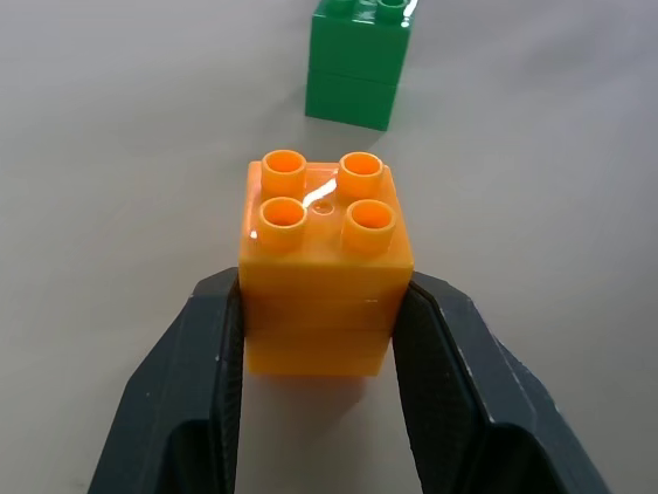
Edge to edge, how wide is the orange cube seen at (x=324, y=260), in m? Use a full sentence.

The real-world width of the orange cube seen at (x=324, y=260) is close to 0.031 meters.

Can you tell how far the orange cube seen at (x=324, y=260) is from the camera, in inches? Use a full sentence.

Looking through the camera, the orange cube seen at (x=324, y=260) is about 3.3 inches away.

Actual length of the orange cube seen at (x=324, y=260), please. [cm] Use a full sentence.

At full length, the orange cube seen at (x=324, y=260) measures close to 4.7 centimeters.

